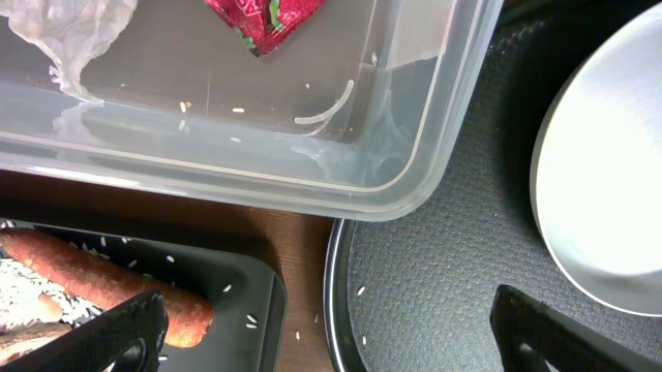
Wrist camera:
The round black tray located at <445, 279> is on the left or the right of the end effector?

right

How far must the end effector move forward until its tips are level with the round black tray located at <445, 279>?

~9.8 cm

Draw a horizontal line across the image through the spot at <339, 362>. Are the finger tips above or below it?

above

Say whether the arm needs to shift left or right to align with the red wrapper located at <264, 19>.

left

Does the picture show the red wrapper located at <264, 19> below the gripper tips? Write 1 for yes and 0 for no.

0

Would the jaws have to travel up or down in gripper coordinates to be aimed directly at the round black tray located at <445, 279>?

down

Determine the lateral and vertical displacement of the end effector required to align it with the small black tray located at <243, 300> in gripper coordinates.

left by 5.5 cm; down by 8.6 cm

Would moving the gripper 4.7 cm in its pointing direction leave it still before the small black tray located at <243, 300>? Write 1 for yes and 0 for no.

1

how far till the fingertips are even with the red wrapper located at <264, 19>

~11.4 cm

